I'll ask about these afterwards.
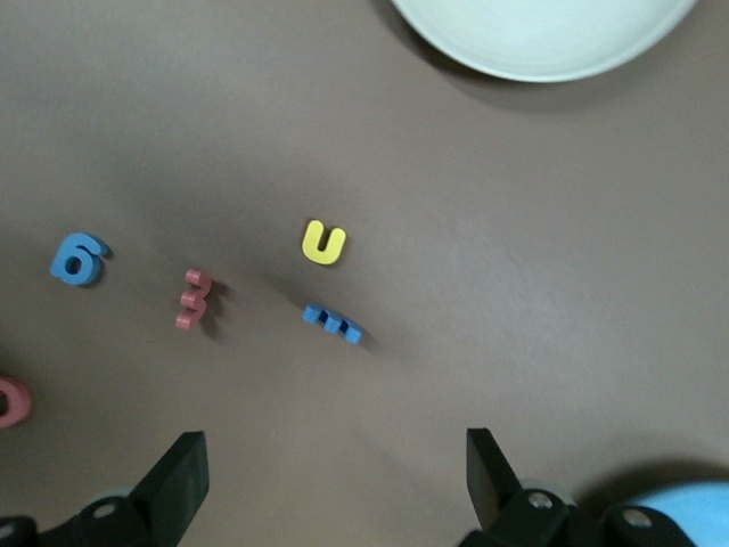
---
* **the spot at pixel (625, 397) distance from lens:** 0.286 metres
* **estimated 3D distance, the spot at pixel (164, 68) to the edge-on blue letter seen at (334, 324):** 0.187 metres
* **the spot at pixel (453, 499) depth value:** 0.290 metres
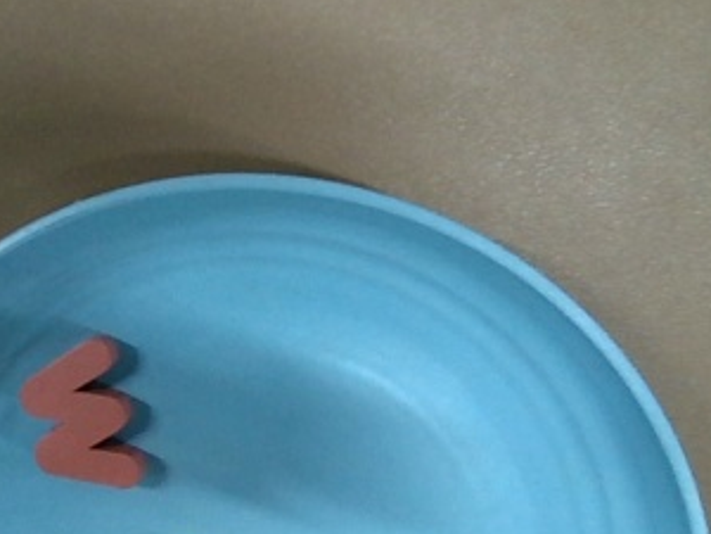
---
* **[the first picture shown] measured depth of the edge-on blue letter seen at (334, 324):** 0.258 metres
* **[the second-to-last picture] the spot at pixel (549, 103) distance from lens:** 0.271 metres
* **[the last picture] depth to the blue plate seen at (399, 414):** 0.212 metres
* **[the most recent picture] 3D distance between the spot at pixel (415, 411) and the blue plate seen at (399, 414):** 0.004 metres
